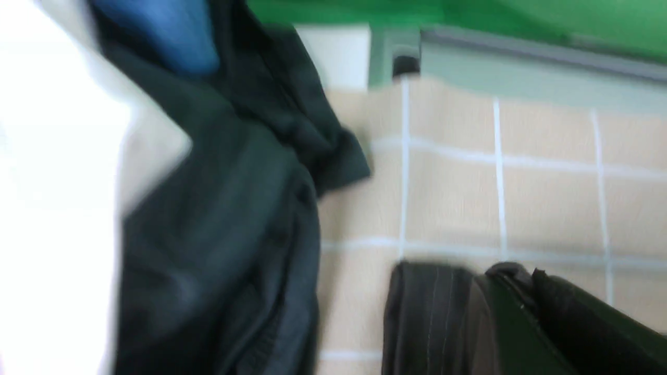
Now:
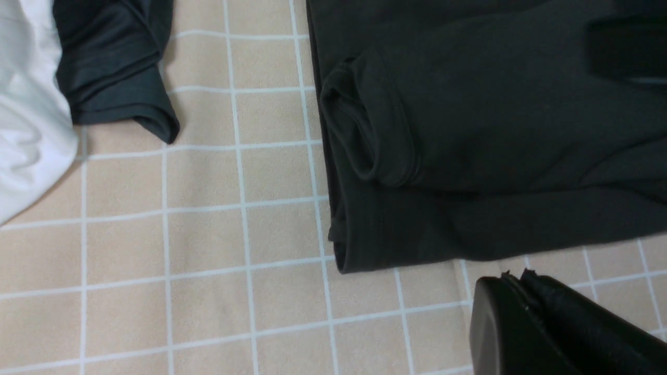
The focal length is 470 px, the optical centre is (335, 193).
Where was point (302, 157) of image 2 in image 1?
out of view
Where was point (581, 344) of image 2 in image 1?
on the gripper
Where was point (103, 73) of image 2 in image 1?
out of view
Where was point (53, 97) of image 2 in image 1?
out of view
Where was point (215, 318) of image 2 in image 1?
out of view
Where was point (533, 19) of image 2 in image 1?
out of view
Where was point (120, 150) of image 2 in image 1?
out of view
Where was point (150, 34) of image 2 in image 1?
out of view
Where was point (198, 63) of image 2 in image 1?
out of view
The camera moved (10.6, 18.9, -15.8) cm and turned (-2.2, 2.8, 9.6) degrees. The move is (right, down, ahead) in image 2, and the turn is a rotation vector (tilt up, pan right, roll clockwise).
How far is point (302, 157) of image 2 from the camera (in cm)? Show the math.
In image 1: out of view, so can't triangulate
Depth: about 31.6 cm
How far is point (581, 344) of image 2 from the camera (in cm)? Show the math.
In image 1: it moves with the camera, so can't triangulate
Depth: about 8.7 cm
